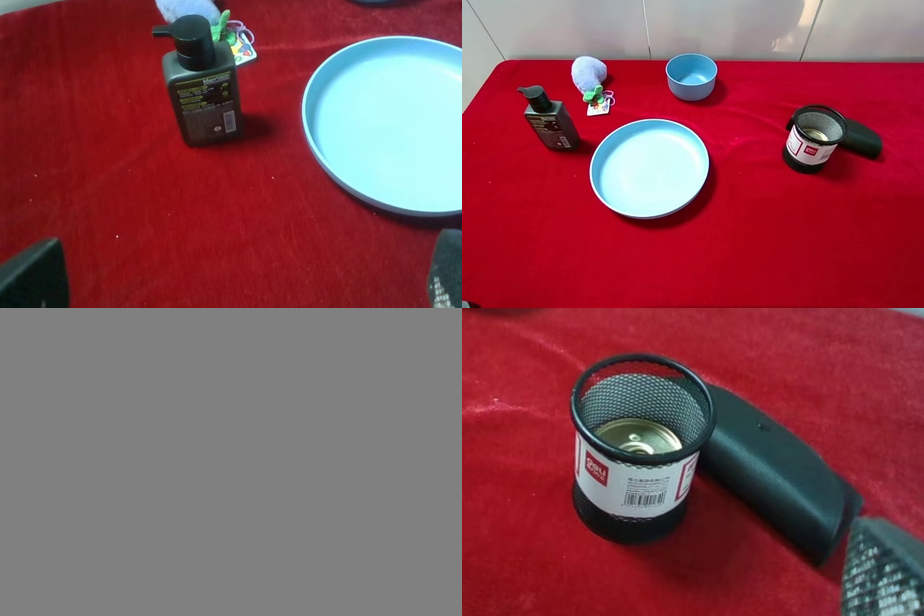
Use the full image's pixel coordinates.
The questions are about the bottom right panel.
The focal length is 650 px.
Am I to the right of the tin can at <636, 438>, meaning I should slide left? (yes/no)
No.
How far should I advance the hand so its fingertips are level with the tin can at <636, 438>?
Approx. 30.0cm.
